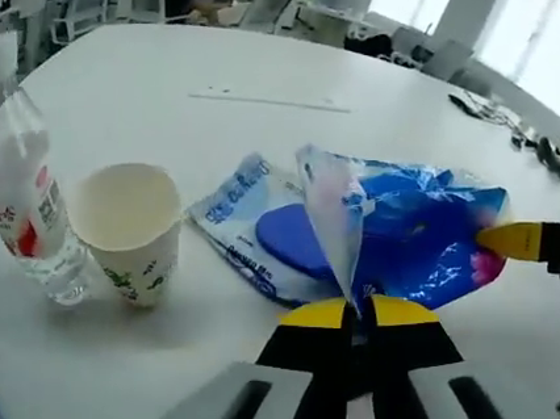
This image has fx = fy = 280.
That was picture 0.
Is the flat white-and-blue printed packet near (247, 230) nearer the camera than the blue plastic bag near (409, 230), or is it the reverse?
blue plastic bag
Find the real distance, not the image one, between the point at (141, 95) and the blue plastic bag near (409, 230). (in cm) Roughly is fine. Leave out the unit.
44
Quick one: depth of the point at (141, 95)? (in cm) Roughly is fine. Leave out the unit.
39
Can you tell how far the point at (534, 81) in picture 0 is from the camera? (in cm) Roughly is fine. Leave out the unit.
137
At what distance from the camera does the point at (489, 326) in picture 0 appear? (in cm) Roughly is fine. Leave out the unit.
20
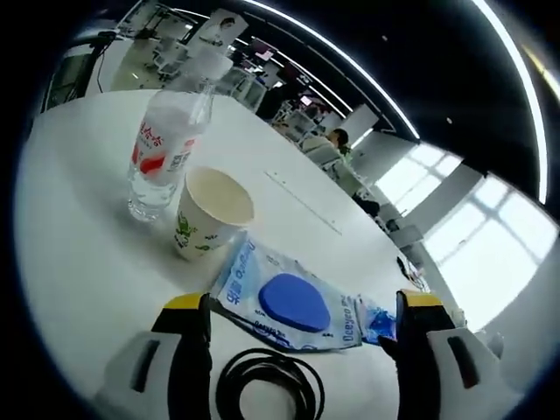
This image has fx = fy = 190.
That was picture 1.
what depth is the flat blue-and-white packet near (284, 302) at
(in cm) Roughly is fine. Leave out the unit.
21
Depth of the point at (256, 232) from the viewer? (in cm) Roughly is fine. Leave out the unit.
29
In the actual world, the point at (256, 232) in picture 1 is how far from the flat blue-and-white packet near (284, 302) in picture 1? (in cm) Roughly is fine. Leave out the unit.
12
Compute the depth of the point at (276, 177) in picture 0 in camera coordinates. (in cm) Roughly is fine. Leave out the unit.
29
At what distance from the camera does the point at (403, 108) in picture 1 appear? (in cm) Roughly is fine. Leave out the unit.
329
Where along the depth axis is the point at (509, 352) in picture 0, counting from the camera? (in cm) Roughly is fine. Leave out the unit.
18
